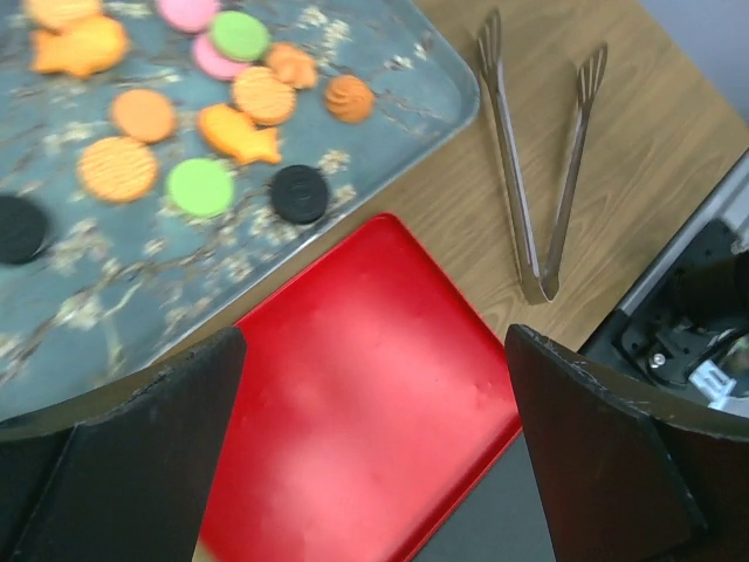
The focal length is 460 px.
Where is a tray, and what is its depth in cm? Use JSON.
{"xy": [376, 410], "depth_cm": 33.4}
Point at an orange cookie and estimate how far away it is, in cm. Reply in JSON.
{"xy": [118, 169], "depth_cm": 31.2}
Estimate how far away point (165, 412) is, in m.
0.098
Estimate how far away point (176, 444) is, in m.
0.103
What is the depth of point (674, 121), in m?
0.494
